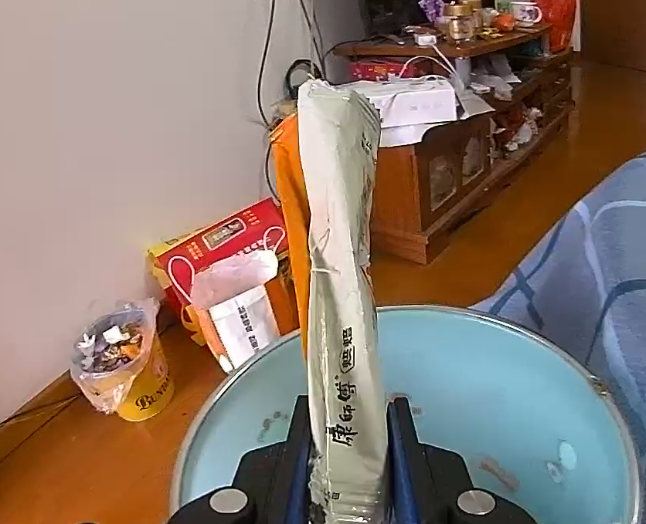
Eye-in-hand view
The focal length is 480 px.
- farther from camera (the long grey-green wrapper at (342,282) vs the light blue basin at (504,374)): light blue basin
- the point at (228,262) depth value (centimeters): 106.6
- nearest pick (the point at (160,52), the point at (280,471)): point at (280,471)
